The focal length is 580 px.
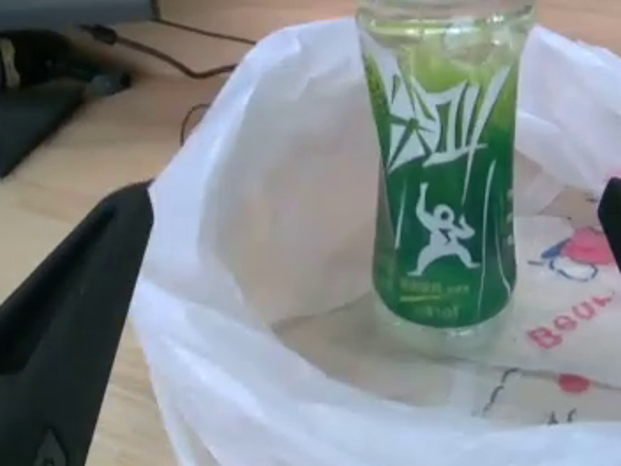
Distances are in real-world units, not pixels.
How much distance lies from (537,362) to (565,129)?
0.15 meters

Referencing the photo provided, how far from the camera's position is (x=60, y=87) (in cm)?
61.8

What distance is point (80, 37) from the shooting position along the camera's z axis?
0.66 m

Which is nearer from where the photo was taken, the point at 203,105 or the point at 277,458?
the point at 277,458

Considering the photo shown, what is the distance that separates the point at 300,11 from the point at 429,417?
452 millimetres

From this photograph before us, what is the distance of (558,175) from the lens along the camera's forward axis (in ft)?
1.15

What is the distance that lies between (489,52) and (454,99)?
20 mm

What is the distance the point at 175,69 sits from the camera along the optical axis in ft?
2.15

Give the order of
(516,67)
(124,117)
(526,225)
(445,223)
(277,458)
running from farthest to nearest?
(124,117) → (526,225) → (445,223) → (516,67) → (277,458)

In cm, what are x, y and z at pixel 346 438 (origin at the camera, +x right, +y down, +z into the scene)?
(1.2, 6.7, 18.9)

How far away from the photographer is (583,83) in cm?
32.9

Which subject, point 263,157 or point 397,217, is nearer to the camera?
point 397,217

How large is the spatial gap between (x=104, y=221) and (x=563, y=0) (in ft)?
1.59

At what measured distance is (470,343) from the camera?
0.934 feet

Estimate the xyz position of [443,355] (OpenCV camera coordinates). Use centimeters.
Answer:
(6.5, 6.0, 27.8)

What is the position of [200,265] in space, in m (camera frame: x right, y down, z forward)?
(-0.038, 0.011, 0.204)

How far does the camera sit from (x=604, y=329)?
0.28 meters

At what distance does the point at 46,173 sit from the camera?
48.8 centimetres

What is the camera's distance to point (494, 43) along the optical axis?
0.640ft

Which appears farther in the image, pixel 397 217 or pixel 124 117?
pixel 124 117

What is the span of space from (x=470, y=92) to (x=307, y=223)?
13.9 centimetres

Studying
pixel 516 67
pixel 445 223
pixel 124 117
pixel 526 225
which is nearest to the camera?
pixel 516 67

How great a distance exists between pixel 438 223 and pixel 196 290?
0.10m
